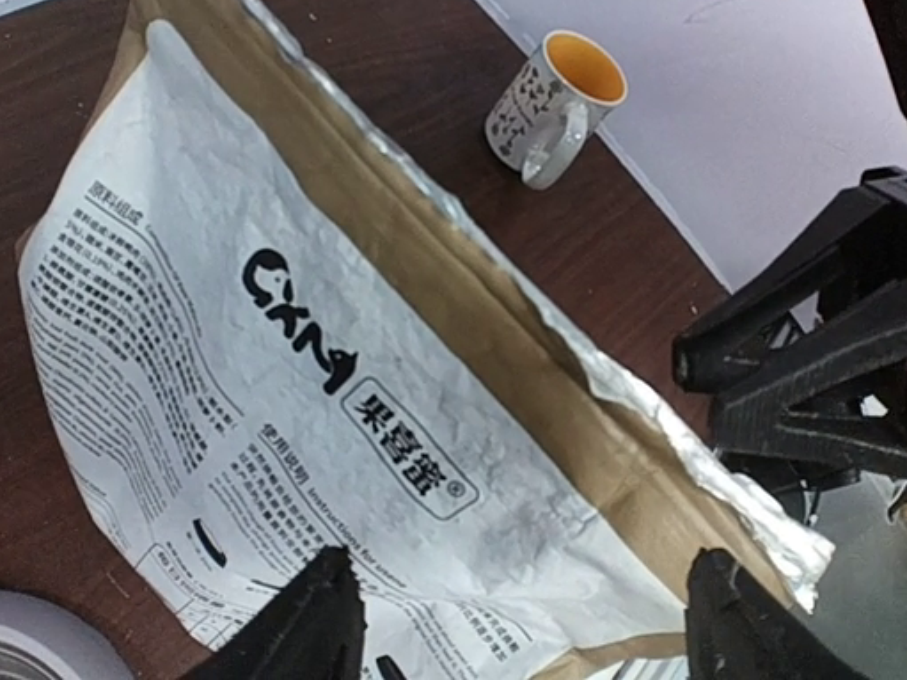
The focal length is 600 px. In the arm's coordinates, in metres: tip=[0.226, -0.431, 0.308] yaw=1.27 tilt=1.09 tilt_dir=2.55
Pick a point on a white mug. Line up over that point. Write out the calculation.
White mug: at (561, 107)
Going straight down, the gripper lands at: (395, 592)
Gap right in the picture: about 0.131 m
Gap up in the picture: about 0.373 m
Picture right, in the arm's axes = (cos(yaw), sin(yaw)) = (cos(1.27), sin(1.27)) = (0.296, 0.955)
Picture up, in the arm's axes = (-sin(yaw), cos(yaw)) = (-0.955, 0.296)
Move = gap right * picture right + gap up * picture up = 0.131 * (0.296, 0.955) + 0.373 * (-0.955, 0.296) = (-0.317, 0.236) m
Goal = tip + move = (0.226, -0.431) + (-0.317, 0.236) = (-0.091, -0.195) m
Length of the move = sqrt((-0.317)^2 + 0.236^2) = 0.395 m
Lined up already (within 0.02 m)? 0.395 >= 0.02, so no
